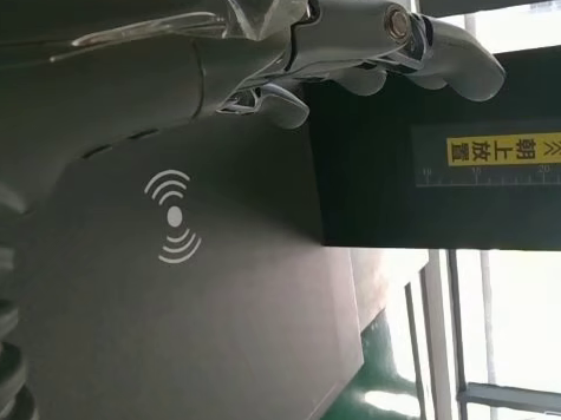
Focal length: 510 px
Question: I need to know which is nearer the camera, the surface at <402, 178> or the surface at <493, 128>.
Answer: surface at <493, 128>

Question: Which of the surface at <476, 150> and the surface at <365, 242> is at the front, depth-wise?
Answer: surface at <476, 150>

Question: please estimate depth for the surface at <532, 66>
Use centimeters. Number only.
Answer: 32.9

